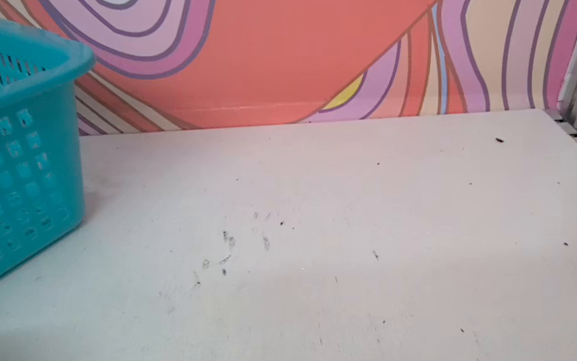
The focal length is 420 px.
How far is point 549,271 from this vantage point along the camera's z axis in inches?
9.55

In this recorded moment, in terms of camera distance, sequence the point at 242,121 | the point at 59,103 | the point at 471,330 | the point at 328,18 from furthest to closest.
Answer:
the point at 242,121 → the point at 328,18 → the point at 59,103 → the point at 471,330

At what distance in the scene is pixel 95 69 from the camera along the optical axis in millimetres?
447

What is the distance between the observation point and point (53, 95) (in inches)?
10.84

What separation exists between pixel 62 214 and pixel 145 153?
0.354 feet

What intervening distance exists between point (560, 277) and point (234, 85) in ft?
1.113

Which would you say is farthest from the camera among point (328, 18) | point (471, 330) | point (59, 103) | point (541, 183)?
point (328, 18)

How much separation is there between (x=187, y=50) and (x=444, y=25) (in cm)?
25.1

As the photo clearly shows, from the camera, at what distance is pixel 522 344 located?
0.669 ft

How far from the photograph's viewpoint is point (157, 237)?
1.007 ft

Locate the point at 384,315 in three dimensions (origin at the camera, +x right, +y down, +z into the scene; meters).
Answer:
(0.055, 0.073, 0.230)

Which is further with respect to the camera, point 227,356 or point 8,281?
point 8,281

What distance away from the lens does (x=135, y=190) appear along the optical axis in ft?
1.167

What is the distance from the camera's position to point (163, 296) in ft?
0.852

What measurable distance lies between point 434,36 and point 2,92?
35.3cm

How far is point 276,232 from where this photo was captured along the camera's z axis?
299 millimetres

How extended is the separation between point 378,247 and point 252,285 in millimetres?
87

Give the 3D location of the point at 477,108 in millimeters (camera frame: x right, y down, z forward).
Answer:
(211, -74, 454)

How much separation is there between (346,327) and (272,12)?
0.969ft

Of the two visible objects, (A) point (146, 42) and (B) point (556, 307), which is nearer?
(B) point (556, 307)

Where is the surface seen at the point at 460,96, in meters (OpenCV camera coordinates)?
(0.188, -0.084, 0.447)

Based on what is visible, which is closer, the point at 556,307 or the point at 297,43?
the point at 556,307

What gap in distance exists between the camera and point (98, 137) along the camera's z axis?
0.432m
